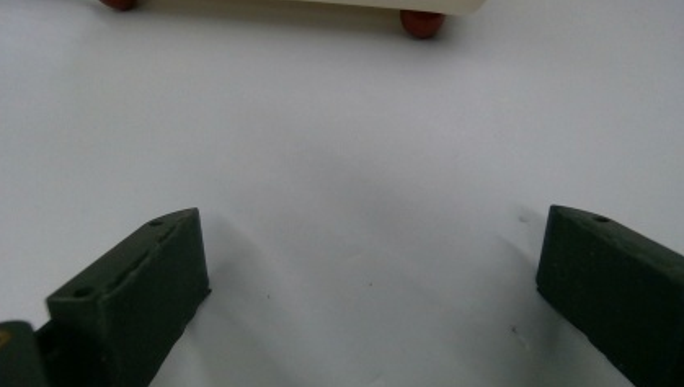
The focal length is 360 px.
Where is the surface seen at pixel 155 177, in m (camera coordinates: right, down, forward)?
(-0.074, -0.006, 0.139)

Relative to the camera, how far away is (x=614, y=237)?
0.073 m

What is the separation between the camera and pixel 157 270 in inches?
2.73

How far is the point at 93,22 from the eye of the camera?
0.581ft

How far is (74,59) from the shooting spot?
0.547 ft

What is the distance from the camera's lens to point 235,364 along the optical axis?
11.1 cm

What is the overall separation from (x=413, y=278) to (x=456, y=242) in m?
0.020

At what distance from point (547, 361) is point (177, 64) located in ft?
0.615

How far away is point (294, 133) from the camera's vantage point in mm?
146

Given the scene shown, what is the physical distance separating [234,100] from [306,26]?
0.053 metres

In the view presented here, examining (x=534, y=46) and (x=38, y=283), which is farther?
(x=534, y=46)

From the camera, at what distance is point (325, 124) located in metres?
0.147

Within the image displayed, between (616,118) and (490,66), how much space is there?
0.055 metres

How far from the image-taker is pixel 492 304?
11.7 cm

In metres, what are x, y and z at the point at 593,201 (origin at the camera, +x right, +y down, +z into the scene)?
(0.093, 0.003, 0.131)

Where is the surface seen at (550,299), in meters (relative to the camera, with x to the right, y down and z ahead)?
(0.056, 0.029, 0.095)

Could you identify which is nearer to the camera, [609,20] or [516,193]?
[516,193]

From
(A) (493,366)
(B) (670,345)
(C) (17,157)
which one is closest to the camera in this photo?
(B) (670,345)

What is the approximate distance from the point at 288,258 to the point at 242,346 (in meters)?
0.032

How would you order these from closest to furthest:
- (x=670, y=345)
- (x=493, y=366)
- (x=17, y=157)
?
(x=670, y=345)
(x=493, y=366)
(x=17, y=157)

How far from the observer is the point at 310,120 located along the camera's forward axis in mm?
149

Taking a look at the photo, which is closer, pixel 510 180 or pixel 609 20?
pixel 510 180
